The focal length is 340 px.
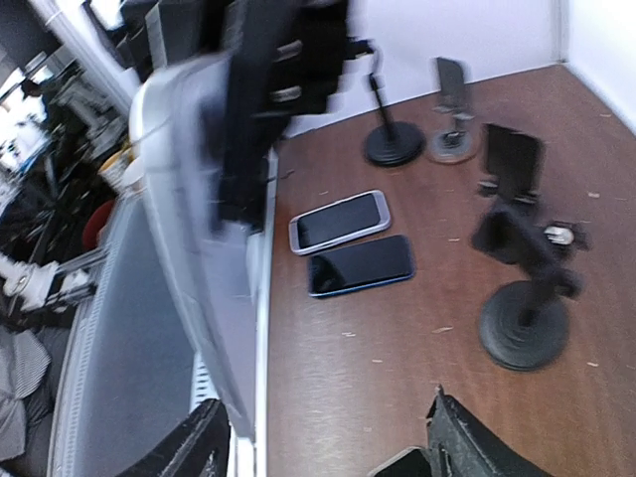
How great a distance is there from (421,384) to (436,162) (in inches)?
13.94

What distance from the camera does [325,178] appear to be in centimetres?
61.2

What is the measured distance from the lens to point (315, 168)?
2.095 feet

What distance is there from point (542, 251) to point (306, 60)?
17.1cm

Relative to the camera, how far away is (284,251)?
54.9 cm

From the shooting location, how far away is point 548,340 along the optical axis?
0.31 meters

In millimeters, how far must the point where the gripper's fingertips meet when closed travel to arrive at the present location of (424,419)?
305

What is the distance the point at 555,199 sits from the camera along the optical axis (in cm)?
41.2

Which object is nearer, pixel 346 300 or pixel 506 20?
pixel 346 300

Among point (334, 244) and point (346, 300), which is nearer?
point (346, 300)

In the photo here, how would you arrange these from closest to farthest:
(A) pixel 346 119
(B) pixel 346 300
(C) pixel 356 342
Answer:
1. (C) pixel 356 342
2. (B) pixel 346 300
3. (A) pixel 346 119

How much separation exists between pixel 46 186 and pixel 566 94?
4073 millimetres

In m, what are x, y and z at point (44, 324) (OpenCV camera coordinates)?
(-0.875, 0.277, 0.783)

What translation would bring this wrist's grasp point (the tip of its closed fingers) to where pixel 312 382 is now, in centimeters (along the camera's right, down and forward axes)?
(-1.5, 13.2, 31.4)

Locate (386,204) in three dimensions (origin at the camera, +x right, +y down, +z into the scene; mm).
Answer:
(99, -50, 521)

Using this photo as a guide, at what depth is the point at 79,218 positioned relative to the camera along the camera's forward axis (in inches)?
118.76

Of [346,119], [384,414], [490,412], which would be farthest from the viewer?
[346,119]

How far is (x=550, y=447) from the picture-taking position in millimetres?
255

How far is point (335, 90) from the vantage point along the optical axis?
0.14m

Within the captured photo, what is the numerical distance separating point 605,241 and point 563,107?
0.990 ft

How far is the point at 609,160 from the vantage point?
1.318 ft

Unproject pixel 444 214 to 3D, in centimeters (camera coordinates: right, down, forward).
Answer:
(17.9, -3.3, 47.5)

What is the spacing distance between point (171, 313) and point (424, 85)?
2.278 feet

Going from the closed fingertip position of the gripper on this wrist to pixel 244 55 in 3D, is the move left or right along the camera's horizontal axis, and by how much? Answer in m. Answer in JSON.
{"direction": "left", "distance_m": 0.024}

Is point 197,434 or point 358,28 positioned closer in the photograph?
point 197,434

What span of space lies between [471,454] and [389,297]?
14.97 inches

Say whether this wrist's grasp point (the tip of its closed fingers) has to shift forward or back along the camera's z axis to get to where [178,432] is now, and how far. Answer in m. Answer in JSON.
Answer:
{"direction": "back", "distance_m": 0.023}
